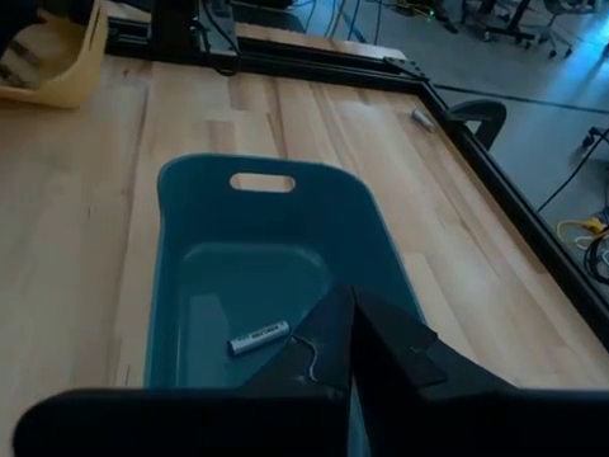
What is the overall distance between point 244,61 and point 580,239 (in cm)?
190.4

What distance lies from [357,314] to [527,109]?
3300 millimetres

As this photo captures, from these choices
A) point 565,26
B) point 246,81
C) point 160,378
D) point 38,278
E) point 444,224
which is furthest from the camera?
point 565,26

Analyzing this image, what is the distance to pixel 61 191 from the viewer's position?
13.13 inches

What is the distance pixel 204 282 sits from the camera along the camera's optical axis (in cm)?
29.7

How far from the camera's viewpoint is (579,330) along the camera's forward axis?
1.155 ft

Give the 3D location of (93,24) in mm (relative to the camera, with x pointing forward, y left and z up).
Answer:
(390, 201, 194)

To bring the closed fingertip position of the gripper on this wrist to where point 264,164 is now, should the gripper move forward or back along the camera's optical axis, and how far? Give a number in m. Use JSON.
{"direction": "forward", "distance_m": 0.184}

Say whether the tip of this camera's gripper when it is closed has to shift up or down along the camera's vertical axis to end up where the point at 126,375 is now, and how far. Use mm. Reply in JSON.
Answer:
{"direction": "down", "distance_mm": 68}

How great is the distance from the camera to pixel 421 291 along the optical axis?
1.132 ft

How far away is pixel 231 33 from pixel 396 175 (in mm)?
308

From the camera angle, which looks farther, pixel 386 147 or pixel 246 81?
pixel 246 81

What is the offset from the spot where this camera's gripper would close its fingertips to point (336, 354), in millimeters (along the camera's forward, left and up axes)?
(-42, 6, -2)

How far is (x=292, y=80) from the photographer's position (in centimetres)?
57.6

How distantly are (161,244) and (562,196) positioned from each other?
2.38 metres

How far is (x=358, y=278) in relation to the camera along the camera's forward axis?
291 millimetres

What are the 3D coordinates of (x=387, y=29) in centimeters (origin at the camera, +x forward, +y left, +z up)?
(345.3, -70.0, 167.3)

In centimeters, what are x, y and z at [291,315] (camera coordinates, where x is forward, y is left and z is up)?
(29.4, 1.0, -6.2)

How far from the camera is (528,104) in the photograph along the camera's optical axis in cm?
295.5

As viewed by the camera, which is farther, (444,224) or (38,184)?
(444,224)

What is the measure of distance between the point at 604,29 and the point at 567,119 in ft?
8.30

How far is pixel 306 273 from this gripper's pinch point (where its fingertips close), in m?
0.22

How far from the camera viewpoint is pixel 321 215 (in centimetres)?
32.1

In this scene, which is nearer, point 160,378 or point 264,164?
point 160,378

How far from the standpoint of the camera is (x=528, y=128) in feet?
8.68

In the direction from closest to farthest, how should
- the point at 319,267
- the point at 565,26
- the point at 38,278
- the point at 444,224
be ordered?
1. the point at 38,278
2. the point at 319,267
3. the point at 444,224
4. the point at 565,26

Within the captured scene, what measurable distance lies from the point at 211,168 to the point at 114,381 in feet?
0.48
